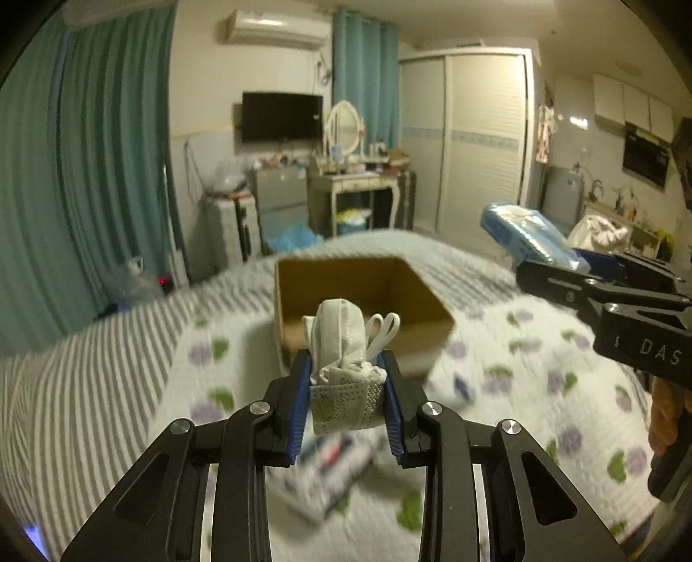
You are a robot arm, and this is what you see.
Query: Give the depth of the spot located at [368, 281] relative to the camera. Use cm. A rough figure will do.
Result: 46 cm.
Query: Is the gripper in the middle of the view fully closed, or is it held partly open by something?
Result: Partly open, gripping something
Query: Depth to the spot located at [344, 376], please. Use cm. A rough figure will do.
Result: 10 cm.
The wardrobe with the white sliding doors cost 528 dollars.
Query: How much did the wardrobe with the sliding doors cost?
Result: The wardrobe cost 528 dollars.
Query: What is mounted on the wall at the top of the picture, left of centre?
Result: An air conditioner
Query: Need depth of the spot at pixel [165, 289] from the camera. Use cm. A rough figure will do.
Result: 175 cm.
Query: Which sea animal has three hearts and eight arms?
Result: An octopus
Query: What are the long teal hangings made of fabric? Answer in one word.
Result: Curtains
